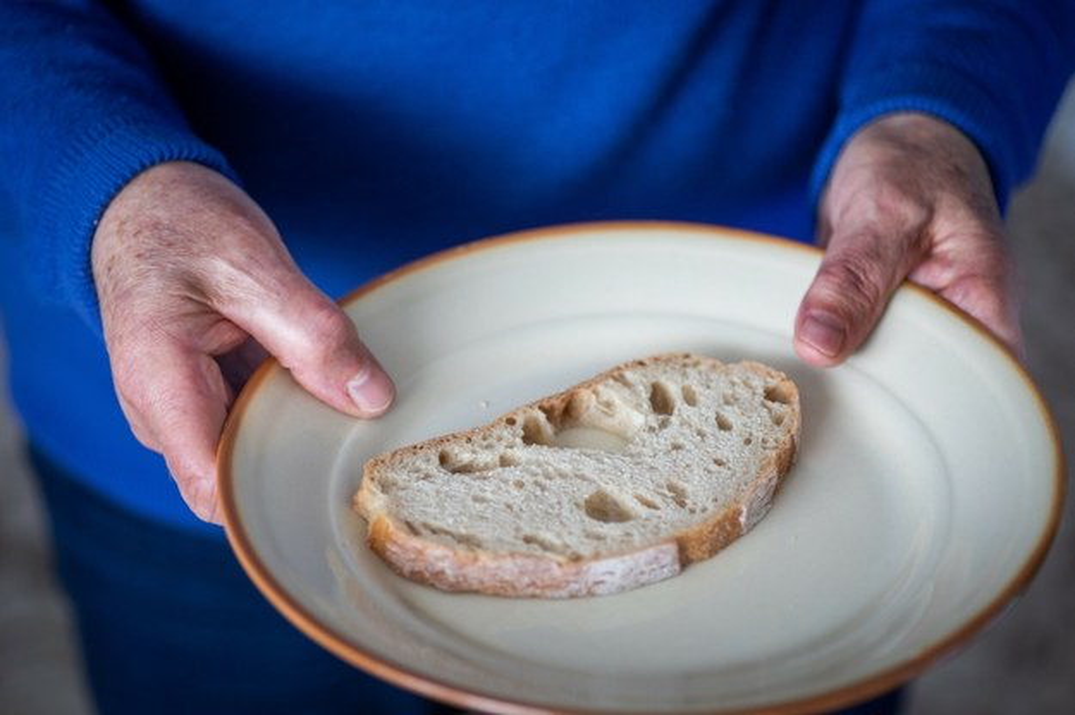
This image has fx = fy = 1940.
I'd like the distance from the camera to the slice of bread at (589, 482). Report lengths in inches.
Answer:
It's about 23.3 in away.
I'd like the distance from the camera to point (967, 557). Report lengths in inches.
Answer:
It's about 21.5 in away.
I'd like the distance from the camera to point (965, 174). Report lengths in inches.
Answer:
It's about 26.9 in away.
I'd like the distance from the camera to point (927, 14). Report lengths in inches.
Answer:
It's about 29.0 in away.
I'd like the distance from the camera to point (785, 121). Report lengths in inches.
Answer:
It's about 29.7 in away.
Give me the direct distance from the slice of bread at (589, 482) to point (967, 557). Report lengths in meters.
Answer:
~0.116 m
